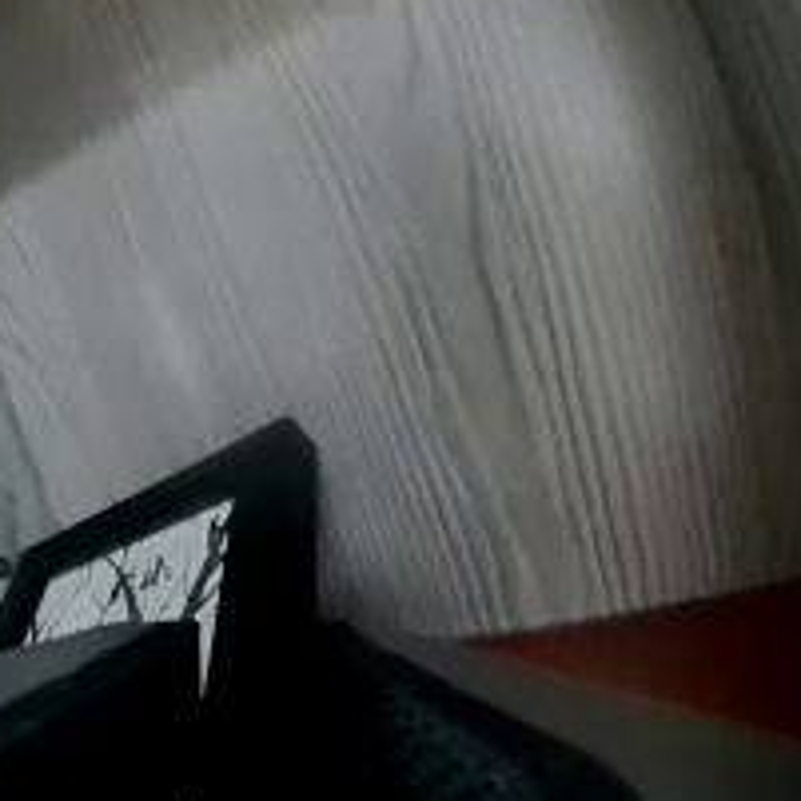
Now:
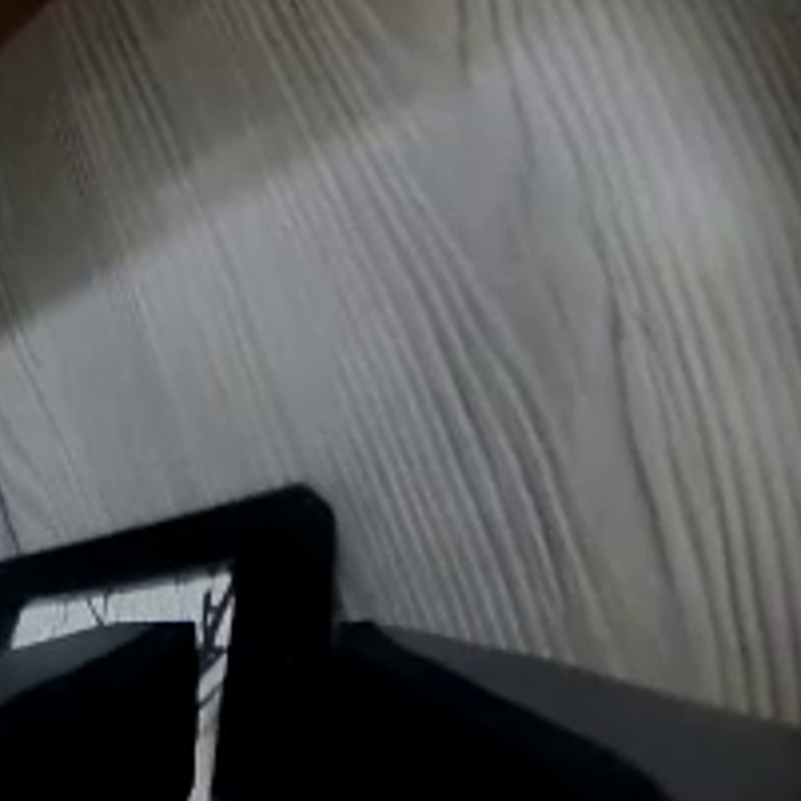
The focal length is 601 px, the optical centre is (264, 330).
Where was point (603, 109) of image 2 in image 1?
[473, 24]
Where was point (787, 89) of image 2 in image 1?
[618, 15]
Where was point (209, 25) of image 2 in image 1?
out of view
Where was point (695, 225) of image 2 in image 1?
[537, 115]
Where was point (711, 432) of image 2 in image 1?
[543, 271]
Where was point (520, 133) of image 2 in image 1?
[409, 40]
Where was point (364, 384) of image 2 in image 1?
[286, 232]
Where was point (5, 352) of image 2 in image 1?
out of view
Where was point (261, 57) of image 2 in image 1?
out of view
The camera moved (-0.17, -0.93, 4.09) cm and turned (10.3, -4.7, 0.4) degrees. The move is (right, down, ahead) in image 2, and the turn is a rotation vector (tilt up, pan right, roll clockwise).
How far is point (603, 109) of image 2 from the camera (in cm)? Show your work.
Same point in image 1: (473, 24)
Lens distortion: too large to triangulate
Depth by eye ≈ 10.4 cm
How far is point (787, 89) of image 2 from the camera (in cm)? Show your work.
Same point in image 1: (618, 15)
Lens distortion: too large to triangulate
Depth by eye ≈ 8.7 cm
